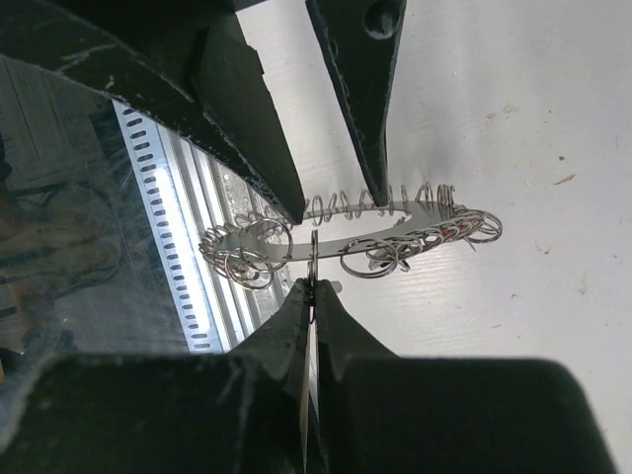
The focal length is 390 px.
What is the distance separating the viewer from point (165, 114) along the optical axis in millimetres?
96

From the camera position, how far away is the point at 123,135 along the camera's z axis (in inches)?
14.23

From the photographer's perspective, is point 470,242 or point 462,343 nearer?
point 470,242

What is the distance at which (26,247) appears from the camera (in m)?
0.419

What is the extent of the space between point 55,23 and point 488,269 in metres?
0.314

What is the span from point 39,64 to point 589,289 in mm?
357

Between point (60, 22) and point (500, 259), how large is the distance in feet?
1.031

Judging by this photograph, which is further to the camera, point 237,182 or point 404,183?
point 237,182

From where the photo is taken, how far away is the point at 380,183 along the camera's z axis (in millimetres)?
130

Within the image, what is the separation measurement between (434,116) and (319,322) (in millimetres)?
246

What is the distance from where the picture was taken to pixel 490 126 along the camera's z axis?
289 millimetres

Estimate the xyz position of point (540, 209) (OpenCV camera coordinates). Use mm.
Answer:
(172, -23, 294)

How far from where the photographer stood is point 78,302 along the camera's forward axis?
417 millimetres

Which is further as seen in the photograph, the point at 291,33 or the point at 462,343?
the point at 462,343

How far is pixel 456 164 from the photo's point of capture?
300 millimetres

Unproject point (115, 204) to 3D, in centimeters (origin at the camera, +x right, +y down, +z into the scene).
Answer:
(-20.1, -3.5, 38.0)

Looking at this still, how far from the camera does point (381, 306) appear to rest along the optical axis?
0.340 meters

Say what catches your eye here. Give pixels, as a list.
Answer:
- keyring (314, 259)
